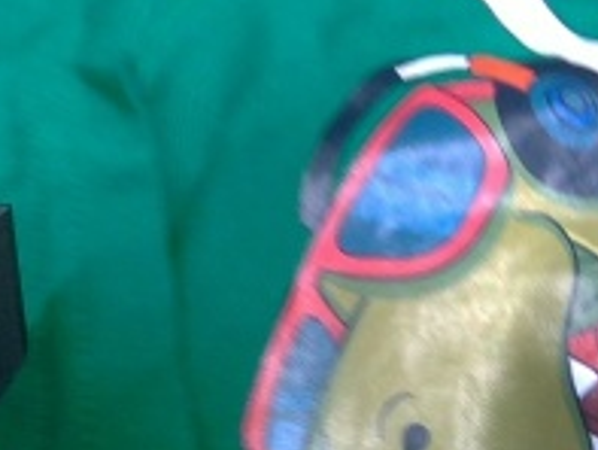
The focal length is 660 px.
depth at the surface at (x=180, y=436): 9.9 cm.
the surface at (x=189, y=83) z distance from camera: 12.6 cm.
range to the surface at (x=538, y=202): 12.1 cm.
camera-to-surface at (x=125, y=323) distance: 10.6 cm.
